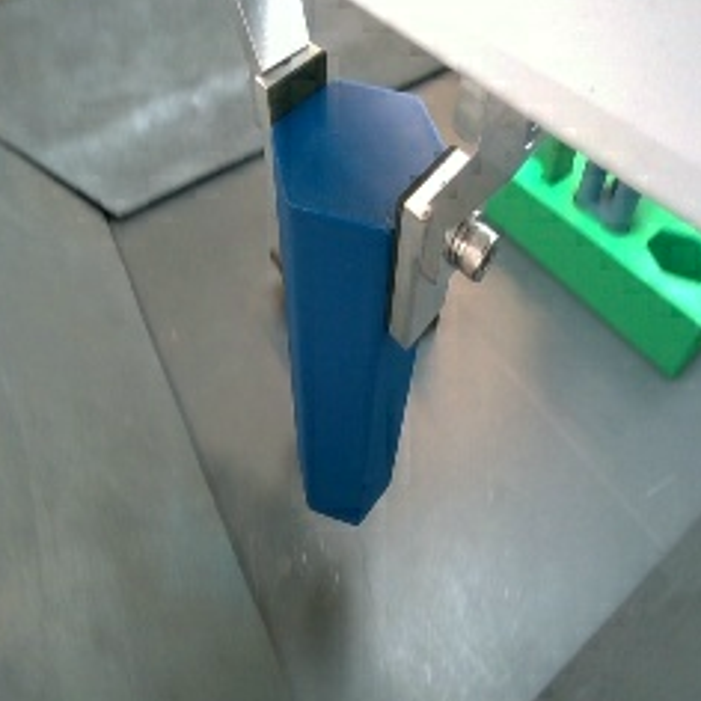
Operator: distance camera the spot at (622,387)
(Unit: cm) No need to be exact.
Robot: 39 cm.
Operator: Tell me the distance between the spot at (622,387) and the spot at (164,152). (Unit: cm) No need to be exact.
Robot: 50 cm.
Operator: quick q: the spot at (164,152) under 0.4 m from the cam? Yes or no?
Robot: No.
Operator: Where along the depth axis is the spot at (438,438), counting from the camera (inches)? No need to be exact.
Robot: 15 in.
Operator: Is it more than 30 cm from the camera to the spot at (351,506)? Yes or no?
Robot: No.
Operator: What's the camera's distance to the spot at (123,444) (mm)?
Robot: 309 mm.
